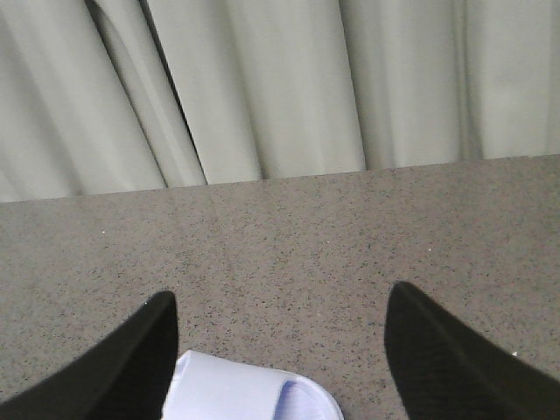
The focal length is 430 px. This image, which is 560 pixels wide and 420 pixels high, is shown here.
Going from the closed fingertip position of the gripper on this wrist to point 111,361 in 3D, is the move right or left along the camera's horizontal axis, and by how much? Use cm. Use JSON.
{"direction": "left", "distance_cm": 3.2}

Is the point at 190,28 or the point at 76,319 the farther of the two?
the point at 190,28

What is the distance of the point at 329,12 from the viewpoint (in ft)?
1.843

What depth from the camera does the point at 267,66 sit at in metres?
0.635

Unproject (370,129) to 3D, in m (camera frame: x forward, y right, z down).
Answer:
(0.650, 0.132, -0.109)

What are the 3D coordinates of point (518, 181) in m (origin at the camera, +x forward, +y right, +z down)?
(0.566, 0.308, -0.025)

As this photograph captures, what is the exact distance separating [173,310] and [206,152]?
603mm

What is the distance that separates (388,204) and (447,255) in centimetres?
12.6

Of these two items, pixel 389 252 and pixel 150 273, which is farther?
pixel 150 273

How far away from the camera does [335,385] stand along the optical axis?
0.359 metres

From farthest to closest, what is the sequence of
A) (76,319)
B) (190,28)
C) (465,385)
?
(190,28) > (76,319) > (465,385)

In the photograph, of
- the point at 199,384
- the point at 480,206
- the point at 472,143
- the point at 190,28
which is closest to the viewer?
the point at 199,384

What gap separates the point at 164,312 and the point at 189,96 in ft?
1.917

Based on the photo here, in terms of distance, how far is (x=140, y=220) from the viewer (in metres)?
0.655

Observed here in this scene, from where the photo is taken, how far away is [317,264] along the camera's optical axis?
496 millimetres

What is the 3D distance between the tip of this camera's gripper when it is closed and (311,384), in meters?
0.244

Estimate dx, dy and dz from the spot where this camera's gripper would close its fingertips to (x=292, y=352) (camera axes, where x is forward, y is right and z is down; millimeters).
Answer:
(278, 8, 107)

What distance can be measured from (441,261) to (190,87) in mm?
422

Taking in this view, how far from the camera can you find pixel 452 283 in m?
0.433

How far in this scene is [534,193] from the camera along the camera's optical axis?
0.535 meters

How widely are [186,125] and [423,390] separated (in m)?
0.642

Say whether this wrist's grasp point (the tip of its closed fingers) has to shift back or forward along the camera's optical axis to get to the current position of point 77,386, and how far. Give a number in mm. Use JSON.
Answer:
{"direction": "back", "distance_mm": 46}

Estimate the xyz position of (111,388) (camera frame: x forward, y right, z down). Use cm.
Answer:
(7.2, -2.9, 3.2)

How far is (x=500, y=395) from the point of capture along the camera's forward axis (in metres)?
0.065

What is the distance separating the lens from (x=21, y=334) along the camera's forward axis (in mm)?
482

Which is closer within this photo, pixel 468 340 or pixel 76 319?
pixel 468 340

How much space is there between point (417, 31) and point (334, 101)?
0.140 m
